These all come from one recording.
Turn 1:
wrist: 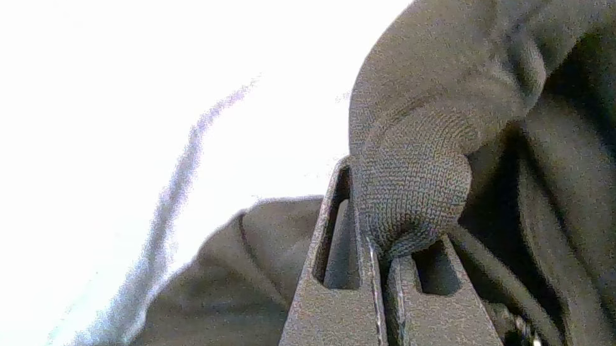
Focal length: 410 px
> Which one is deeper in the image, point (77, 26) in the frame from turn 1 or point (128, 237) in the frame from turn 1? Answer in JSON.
{"estimate": "point (77, 26) in the frame from turn 1"}
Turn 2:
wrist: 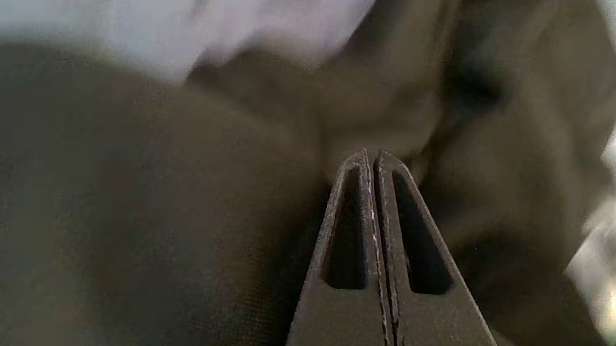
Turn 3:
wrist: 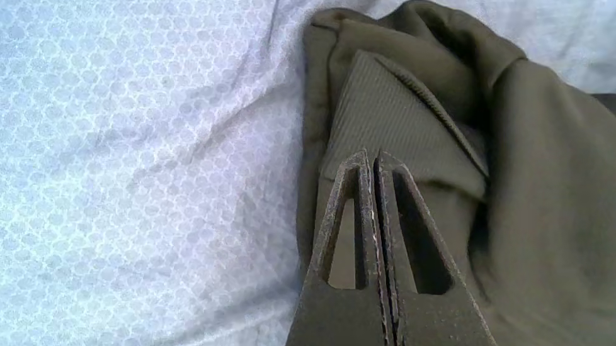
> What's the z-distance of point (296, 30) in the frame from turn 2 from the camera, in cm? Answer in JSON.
{"estimate_cm": 26.3}
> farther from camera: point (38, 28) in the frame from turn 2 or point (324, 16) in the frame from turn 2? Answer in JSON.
{"estimate": "point (324, 16) in the frame from turn 2"}
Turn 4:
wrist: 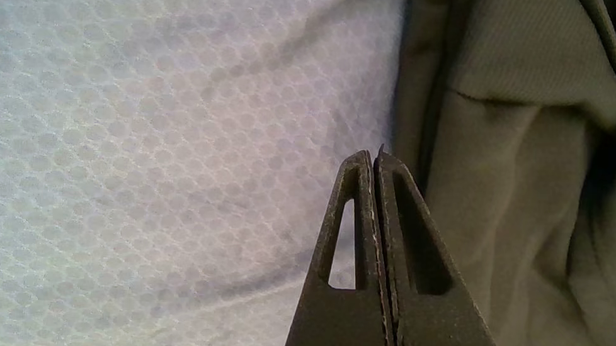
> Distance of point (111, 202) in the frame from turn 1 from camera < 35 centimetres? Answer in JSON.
{"estimate": true}
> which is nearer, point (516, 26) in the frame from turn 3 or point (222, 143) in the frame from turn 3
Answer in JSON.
{"estimate": "point (222, 143) in the frame from turn 3"}
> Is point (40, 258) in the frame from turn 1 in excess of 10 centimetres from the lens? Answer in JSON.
{"estimate": true}
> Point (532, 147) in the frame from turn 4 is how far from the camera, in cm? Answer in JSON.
{"estimate_cm": 19.2}
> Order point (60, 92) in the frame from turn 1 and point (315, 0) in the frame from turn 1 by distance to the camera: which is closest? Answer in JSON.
{"estimate": "point (60, 92) in the frame from turn 1"}
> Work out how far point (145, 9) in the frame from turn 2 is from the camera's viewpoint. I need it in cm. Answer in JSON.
{"estimate_cm": 22.7}
